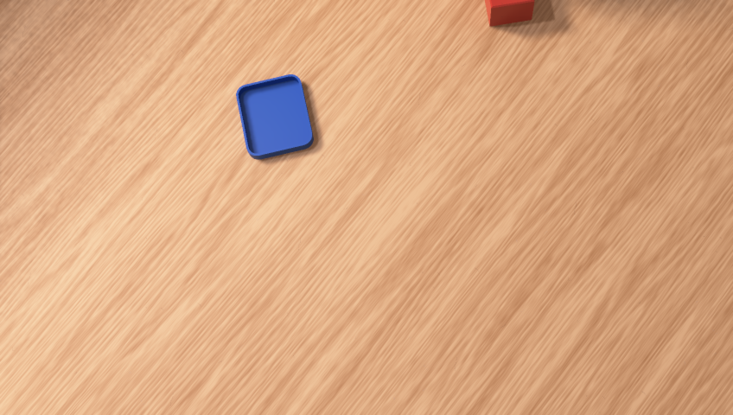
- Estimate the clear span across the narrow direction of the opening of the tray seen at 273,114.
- 5.1 cm
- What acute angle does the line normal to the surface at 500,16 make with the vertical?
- 90 deg
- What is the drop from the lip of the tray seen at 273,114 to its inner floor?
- 0.8 cm
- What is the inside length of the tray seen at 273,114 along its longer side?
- 6.0 cm
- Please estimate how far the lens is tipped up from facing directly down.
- 17 deg
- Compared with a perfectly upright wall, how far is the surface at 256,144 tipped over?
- 90 deg
